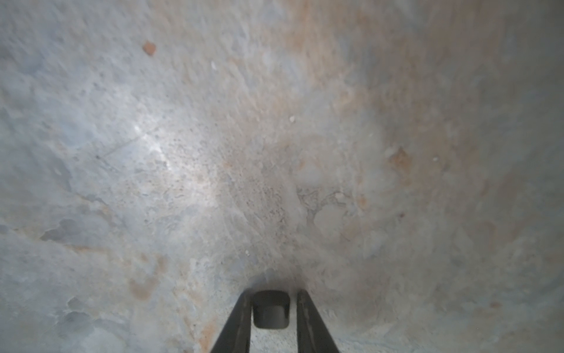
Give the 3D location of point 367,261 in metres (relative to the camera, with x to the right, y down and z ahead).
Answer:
(0.042, 0.031, 0.089)

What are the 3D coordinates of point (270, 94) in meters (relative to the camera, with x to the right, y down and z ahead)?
(-0.001, -0.028, 0.065)

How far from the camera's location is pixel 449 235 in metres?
0.08

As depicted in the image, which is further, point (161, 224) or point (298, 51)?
point (161, 224)

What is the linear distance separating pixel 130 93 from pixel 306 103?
5.8cm

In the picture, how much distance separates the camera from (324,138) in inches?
2.78

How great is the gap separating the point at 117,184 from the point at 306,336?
0.09m

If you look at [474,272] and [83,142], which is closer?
[83,142]

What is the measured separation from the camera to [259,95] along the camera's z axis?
0.07 meters

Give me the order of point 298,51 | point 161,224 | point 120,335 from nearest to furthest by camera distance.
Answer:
1. point 298,51
2. point 161,224
3. point 120,335

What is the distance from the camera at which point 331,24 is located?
0.192 feet

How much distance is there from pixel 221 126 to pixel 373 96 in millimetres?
52

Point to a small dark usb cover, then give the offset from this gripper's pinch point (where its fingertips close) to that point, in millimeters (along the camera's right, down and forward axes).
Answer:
[271, 308], offset (-2, -1, -8)

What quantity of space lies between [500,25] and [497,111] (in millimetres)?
24

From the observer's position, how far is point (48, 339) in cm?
10.8

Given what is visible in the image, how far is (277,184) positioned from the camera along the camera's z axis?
0.08 metres

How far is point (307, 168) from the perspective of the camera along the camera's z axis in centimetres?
7.4

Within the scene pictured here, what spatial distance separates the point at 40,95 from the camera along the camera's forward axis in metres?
0.07
